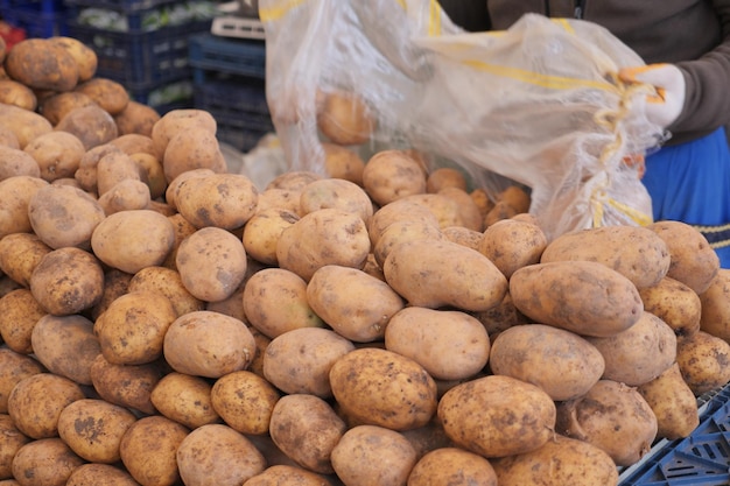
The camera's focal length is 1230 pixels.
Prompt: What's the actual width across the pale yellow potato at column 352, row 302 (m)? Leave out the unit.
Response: 0.07

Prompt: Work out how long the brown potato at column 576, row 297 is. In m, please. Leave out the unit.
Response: 0.13

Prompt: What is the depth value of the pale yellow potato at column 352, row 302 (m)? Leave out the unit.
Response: 1.20

